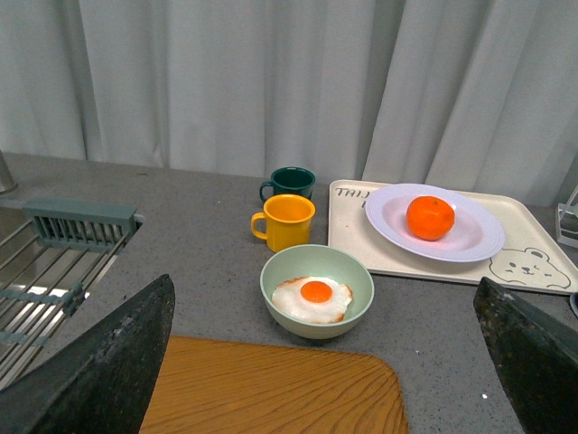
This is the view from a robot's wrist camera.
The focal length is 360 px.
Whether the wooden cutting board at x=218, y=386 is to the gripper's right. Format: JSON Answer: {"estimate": false}
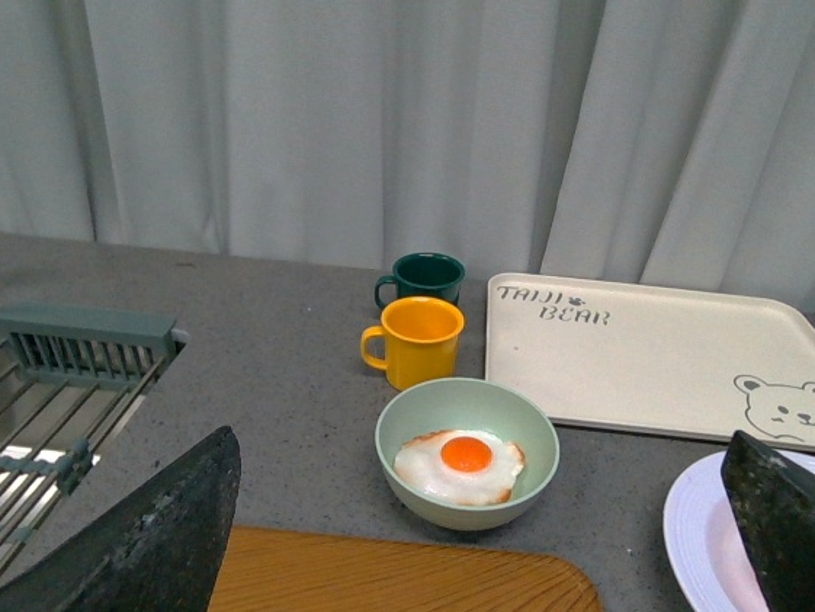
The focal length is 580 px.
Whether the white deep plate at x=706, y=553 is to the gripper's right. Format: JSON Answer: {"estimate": true}
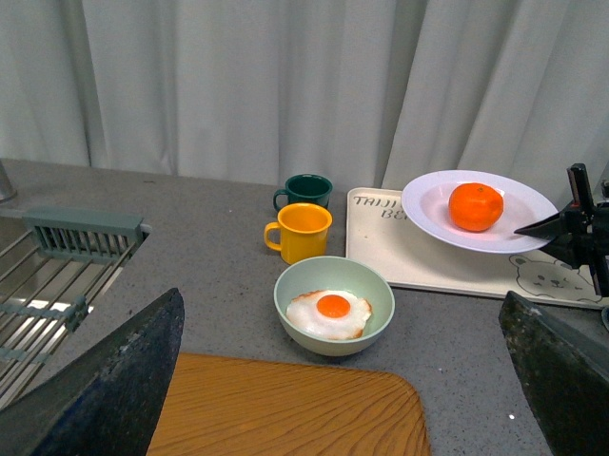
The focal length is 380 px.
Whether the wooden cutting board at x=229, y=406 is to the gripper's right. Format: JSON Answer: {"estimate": false}
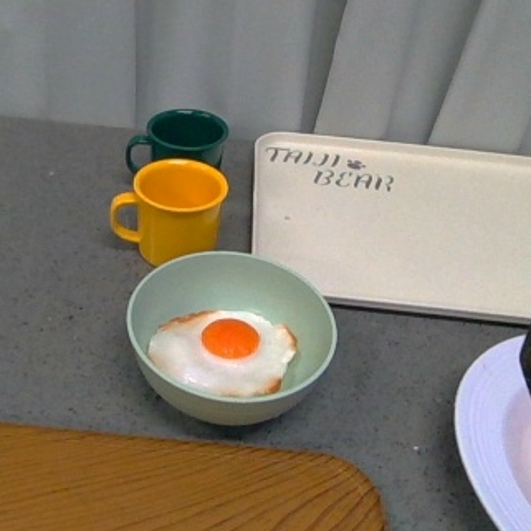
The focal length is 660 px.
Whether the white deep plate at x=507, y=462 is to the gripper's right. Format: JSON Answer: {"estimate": true}
